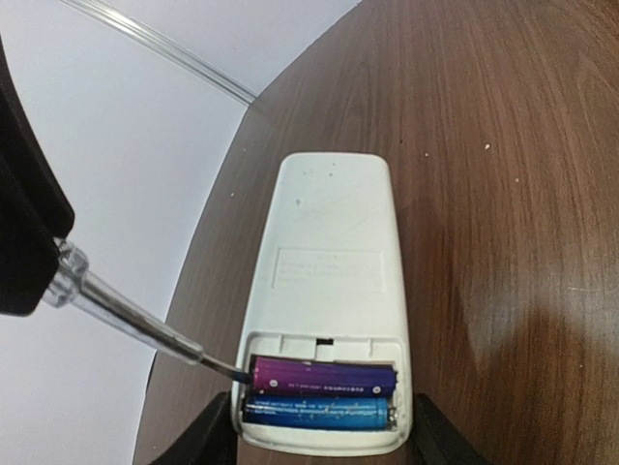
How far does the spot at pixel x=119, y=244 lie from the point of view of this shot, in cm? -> Roughly 53.3 cm.
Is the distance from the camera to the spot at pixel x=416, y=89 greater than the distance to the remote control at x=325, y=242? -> yes
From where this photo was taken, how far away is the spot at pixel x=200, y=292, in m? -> Somewhere near 0.415 m.
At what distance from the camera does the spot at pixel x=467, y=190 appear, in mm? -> Somewhere near 153 mm.
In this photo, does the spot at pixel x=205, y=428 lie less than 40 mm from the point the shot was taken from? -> no
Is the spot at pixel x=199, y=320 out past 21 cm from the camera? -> yes
